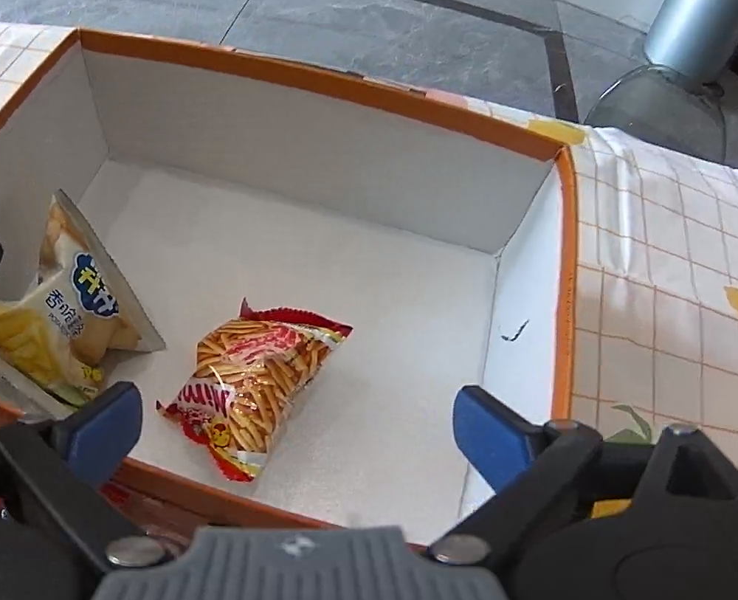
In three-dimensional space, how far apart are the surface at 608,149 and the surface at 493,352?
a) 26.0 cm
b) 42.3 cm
a
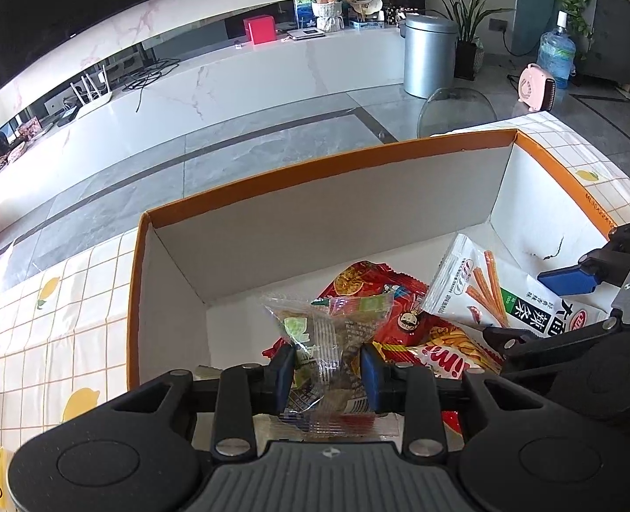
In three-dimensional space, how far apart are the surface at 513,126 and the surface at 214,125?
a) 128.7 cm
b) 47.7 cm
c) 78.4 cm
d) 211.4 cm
a
